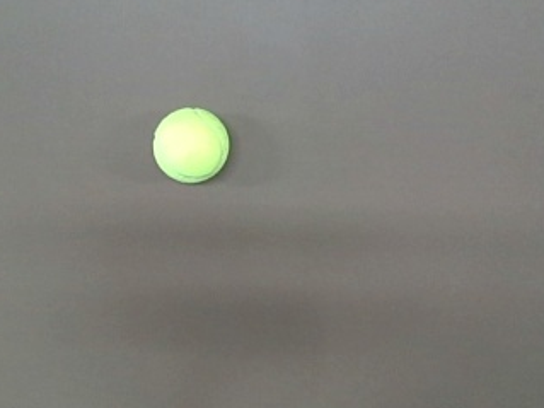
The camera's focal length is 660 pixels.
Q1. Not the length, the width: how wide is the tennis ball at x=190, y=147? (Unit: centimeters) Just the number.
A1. 6.8

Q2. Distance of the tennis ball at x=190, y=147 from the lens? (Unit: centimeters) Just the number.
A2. 56.4

